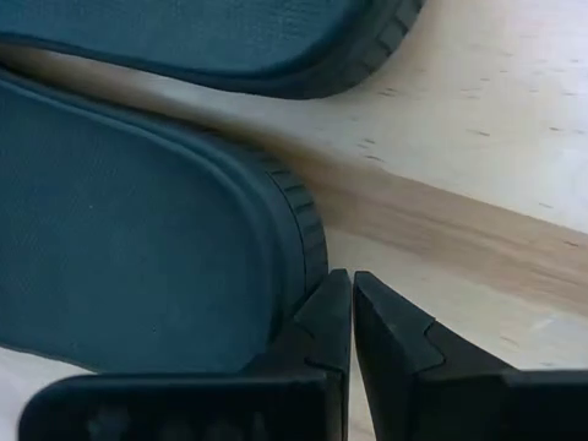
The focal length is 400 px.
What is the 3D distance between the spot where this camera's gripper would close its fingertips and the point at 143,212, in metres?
0.064

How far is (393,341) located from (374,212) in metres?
0.043

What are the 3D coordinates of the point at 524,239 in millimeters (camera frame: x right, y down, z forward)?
(55, 5, 92)

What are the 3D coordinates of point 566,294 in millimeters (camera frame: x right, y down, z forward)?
(65, 18, 90)

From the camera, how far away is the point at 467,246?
3.84 inches

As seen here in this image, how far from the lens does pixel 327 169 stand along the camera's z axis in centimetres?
10.9

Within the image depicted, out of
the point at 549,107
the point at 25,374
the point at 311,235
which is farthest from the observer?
the point at 25,374

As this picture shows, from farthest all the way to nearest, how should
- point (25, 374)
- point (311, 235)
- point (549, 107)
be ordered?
point (25, 374), point (311, 235), point (549, 107)

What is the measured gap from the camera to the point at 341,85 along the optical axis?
90 mm

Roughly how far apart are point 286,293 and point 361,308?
0.019m

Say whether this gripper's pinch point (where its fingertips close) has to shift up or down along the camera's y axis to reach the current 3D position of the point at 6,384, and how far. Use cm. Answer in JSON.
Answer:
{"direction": "down", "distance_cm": 5.6}

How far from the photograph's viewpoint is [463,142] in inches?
3.69

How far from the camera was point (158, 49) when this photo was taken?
0.309 feet

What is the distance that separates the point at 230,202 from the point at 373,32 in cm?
5.2

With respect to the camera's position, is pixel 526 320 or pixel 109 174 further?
pixel 109 174

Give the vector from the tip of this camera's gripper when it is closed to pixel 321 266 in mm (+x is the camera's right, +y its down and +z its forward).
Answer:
(-11, -6, 1)

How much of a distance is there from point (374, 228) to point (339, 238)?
1.0 centimetres

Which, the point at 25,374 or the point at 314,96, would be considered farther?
the point at 25,374

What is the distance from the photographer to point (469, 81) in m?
0.091

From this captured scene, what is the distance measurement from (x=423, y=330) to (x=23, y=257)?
127 mm

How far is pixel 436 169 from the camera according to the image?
0.319ft

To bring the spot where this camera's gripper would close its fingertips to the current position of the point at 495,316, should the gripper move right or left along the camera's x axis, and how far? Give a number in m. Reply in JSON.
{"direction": "right", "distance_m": 0.033}

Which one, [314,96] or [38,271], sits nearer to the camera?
[314,96]

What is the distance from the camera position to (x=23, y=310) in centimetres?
13.9

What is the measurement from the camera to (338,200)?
10.9 cm

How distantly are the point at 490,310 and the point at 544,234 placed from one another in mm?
23

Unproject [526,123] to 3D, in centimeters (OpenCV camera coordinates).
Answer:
(5.3, -2.2, 8.7)
